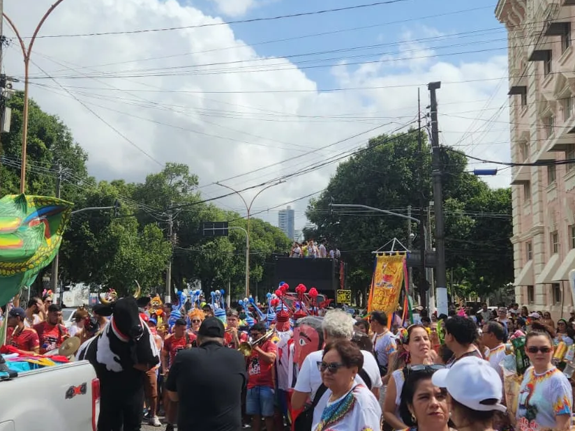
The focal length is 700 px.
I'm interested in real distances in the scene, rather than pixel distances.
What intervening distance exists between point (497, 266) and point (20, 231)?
1552 inches

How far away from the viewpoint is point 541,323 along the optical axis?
11.4 m

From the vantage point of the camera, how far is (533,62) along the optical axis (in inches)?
1175

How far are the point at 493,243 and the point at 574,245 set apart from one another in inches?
763

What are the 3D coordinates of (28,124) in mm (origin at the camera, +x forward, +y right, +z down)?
(31958, -11980, -4212)

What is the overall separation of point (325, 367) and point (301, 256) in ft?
99.0

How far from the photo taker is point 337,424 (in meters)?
3.66

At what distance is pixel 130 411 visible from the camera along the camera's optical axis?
7.12 metres

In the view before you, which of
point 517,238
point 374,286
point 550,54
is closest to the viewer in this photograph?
point 374,286

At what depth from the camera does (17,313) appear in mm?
12799

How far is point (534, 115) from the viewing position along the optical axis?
1171 inches

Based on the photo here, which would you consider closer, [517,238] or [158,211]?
[517,238]

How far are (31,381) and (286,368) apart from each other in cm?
485

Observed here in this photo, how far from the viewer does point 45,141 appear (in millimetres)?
33079

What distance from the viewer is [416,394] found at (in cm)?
323

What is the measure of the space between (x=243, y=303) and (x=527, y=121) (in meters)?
18.5

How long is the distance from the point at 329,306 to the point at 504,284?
28029 millimetres

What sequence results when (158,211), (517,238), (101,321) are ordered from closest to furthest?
(101,321), (517,238), (158,211)

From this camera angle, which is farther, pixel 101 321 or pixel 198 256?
pixel 198 256

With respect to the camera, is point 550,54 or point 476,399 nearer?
point 476,399

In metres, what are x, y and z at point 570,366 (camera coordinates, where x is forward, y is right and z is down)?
(9.35, 3.67, 1.97)

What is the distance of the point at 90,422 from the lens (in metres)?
4.90

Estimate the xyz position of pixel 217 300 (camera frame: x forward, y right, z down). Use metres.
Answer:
(20.80, -2.09, 2.52)
